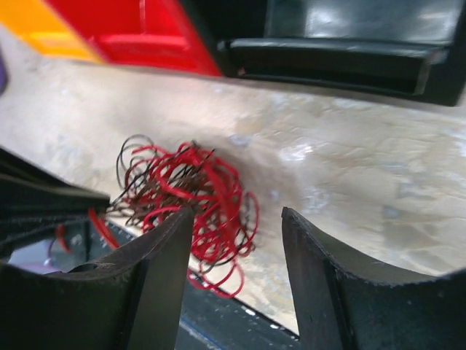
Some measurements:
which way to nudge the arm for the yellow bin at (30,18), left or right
left

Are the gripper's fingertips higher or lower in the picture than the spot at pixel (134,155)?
lower

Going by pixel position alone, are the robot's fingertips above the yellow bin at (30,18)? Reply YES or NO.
NO

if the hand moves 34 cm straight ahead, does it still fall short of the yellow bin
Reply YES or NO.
NO

